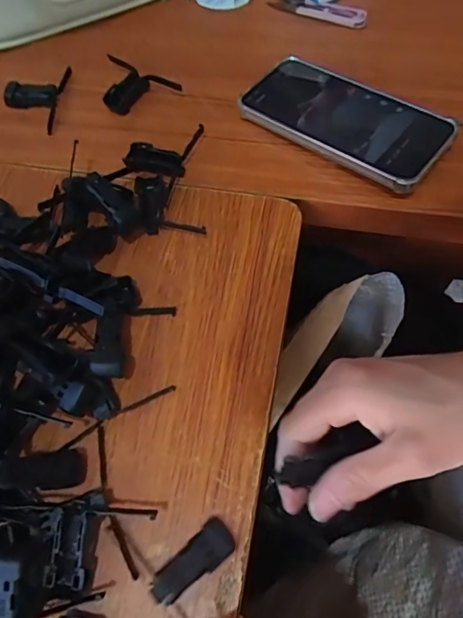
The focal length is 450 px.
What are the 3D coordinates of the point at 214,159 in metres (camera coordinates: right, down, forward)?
(-0.014, -0.125, 0.374)

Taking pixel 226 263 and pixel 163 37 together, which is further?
pixel 163 37

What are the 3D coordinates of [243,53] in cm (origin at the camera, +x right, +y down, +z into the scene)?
(1.2, -24.8, 43.7)

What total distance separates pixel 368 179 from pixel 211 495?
10.10 inches

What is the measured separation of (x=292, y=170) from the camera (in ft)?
1.202

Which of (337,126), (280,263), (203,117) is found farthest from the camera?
(203,117)

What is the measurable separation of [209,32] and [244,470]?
0.424 meters

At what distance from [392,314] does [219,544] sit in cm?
21.3

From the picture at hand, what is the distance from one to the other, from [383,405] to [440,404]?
0.077ft

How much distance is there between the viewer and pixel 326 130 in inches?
14.06

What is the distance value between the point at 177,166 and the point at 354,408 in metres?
0.247

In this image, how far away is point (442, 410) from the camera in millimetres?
195

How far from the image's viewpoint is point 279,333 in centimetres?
29.9

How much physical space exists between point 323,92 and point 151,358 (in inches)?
10.60

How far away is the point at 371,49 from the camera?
0.427 meters

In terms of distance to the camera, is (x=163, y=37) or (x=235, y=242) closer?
(x=235, y=242)

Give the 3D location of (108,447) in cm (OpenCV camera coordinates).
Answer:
(-7.5, 8.4, 27.4)

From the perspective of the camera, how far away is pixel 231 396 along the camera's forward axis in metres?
0.283

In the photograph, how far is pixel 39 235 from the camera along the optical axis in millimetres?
335

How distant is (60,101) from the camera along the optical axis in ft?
1.365

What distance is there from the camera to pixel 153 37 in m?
0.451

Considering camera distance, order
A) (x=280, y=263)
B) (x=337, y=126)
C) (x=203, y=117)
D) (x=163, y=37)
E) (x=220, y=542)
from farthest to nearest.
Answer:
1. (x=163, y=37)
2. (x=203, y=117)
3. (x=337, y=126)
4. (x=280, y=263)
5. (x=220, y=542)
